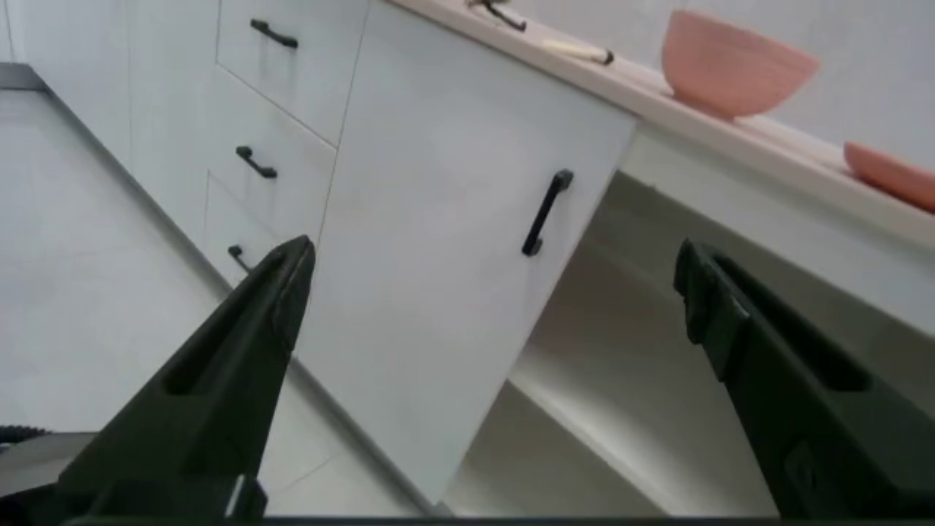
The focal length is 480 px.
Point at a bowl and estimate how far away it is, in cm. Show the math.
Pixel: (735, 72)
Edges: (664, 49), (791, 93)
Size in pixels = sqrt((791 - 664)^2 + (93 - 49)^2) = 134 px
True size: about 12.0 cm
Distance = focal length * true size / size in pixels = 480 * 12.0 / 134 = 43.0 cm
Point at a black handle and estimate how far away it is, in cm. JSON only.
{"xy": [257, 24], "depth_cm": 74.6}
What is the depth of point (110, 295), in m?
1.032
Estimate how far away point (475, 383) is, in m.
0.626
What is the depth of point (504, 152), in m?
0.522
